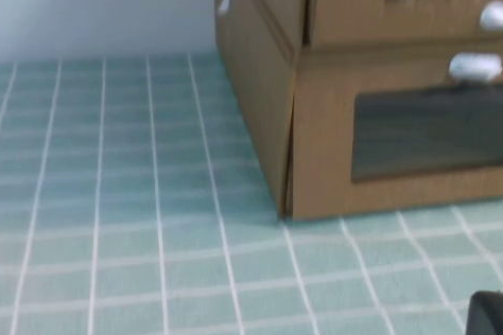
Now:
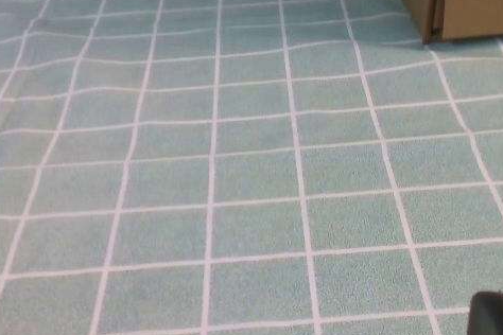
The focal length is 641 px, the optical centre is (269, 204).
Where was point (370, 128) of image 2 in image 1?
[231, 311]
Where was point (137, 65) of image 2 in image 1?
[18, 242]
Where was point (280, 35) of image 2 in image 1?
[155, 208]
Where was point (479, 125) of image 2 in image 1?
[320, 306]
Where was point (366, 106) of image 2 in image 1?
[229, 287]
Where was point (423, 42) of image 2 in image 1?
[279, 218]
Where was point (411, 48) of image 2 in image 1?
[268, 224]
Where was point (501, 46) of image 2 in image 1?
[342, 223]
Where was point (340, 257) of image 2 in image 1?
out of view
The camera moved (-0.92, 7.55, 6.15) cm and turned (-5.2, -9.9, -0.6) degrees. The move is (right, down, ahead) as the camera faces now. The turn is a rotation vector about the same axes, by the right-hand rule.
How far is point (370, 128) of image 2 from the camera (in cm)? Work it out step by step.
Same point in image 1: (231, 311)
Lens distortion: small
Without the rotation = (231, 311) rotated by (5.2, 9.9, 0.6) degrees = (341, 252)
Disparity in y = 252 − 128 = 124 px
Pixels from centre = 252 − 204 = 48 px
Depth = (focal length × move down − pixels from centre × move ahead) ÷ disparity = (641 × 7.55 − 48 × 6.15) ÷ 124 = (4839.55 − 295.2) ÷ 124 = 4544.35 ÷ 124 = 36.6 cm
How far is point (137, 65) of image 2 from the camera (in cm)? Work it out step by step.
Same point in image 1: (18, 242)
Lens distortion: small
Without the rotation = (18, 242) rotated by (5.2, 9.9, 0.6) degrees = (139, 181)
Disparity in y = 181 − 65 = 116 px
Pixels from centre = 181 − 204 = -23 px
Depth = (focal length × move down − pixels from centre × move ahead) ÷ disparity = (641 × 7.55 − (-23) × 6.15) ÷ 116 = (4839.55 − (-141.45)) ÷ 116 = 4981 ÷ 116 = 42.9 cm
